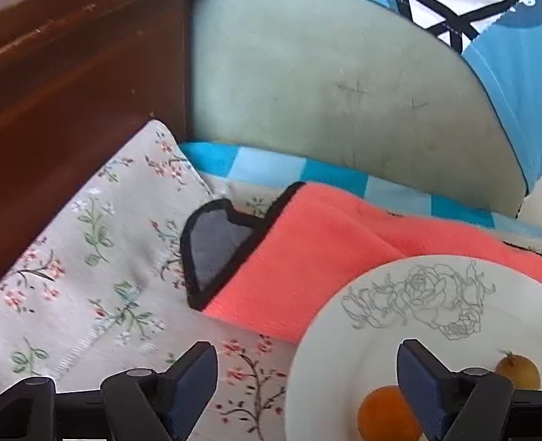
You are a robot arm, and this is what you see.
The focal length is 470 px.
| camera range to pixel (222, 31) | 38.0 centimetres |
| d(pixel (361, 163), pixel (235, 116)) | 12.2 centimetres |
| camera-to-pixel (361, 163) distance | 40.7 centimetres |
